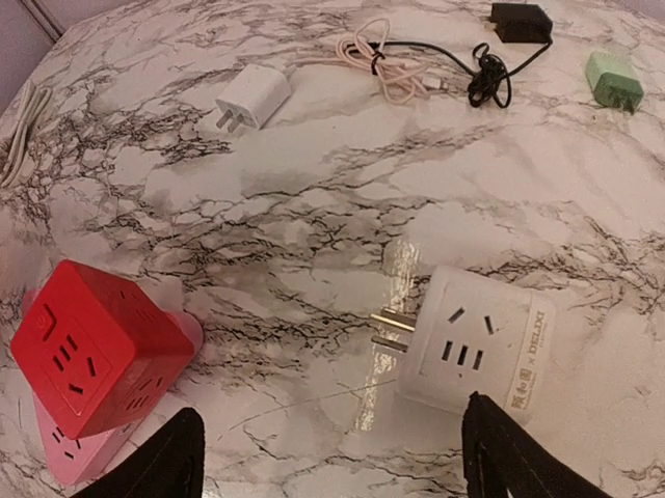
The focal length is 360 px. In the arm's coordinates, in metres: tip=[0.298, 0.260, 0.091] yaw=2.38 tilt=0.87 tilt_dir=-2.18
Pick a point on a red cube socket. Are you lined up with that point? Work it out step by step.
Red cube socket: at (98, 352)
Spot straight below the gripper: (358, 410)
Gap right in the picture ~ -0.092 m
Gap up in the picture ~ 0.020 m
Picture right, in the arm's axes = (cos(yaw), sin(yaw)) = (cos(2.38), sin(2.38)) = (-0.724, 0.690)
Picture up, in the arm's axes = (-sin(yaw), cos(yaw)) = (-0.690, -0.724)
Move = gap right * picture right + gap up * picture up = -0.092 * (-0.724, 0.690) + 0.020 * (-0.690, -0.724) = (0.053, -0.078) m
Target = tip + move = (0.298, 0.260) + (0.053, -0.078) = (0.351, 0.182) m
Length of the move = sqrt(0.053**2 + (-0.078)**2) = 0.094 m
Lined up (within 0.02 m)? 0.094 >= 0.02, so no
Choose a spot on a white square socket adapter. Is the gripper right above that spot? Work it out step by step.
White square socket adapter: at (481, 337)
Spot straight below the gripper: (358, 410)
Gap right in the picture ~ 0.053 m
Gap up in the picture ~ 0.027 m
Picture right, in the arm's axes = (cos(yaw), sin(yaw)) = (cos(2.38), sin(2.38)) = (-0.724, 0.690)
Picture up, in the arm's axes = (-sin(yaw), cos(yaw)) = (-0.690, -0.724)
Move = gap right * picture right + gap up * picture up = 0.053 * (-0.724, 0.690) + 0.027 * (-0.690, -0.724) = (-0.057, 0.017) m
Target = tip + move = (0.298, 0.260) + (-0.057, 0.017) = (0.241, 0.277) m
Length of the move = sqrt((-0.057)**2 + 0.017**2) = 0.059 m
Lined up (within 0.02 m)? 0.059 >= 0.02, so no
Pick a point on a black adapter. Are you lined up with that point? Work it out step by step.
Black adapter: at (523, 23)
Spot straight below the gripper: (358, 410)
Gap right in the picture ~ 0.164 m
Gap up in the picture ~ 0.278 m
Picture right, in the arm's axes = (cos(yaw), sin(yaw)) = (cos(2.38), sin(2.38)) = (-0.724, 0.690)
Picture up, in the arm's axes = (-sin(yaw), cos(yaw)) = (-0.690, -0.724)
Move = gap right * picture right + gap up * picture up = 0.164 * (-0.724, 0.690) + 0.278 * (-0.690, -0.724) = (-0.311, -0.088) m
Target = tip + move = (0.298, 0.260) + (-0.311, -0.088) = (-0.013, 0.172) m
Length of the move = sqrt((-0.311)**2 + (-0.088)**2) = 0.323 m
Lined up (within 0.02 m)? 0.323 >= 0.02, so no
